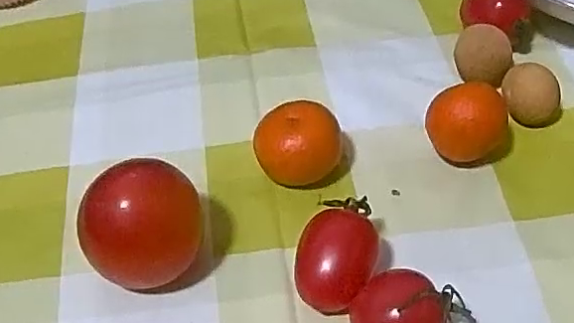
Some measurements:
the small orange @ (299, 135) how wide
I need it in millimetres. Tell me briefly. Around 33 mm across.
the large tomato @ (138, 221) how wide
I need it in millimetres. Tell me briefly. Around 41 mm across.
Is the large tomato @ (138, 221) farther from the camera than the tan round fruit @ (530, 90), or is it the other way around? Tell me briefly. The tan round fruit is farther.
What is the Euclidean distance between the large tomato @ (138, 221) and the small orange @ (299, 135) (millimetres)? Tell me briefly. roughly 71 mm
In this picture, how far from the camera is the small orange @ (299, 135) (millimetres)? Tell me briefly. Roughly 269 mm from the viewpoint.
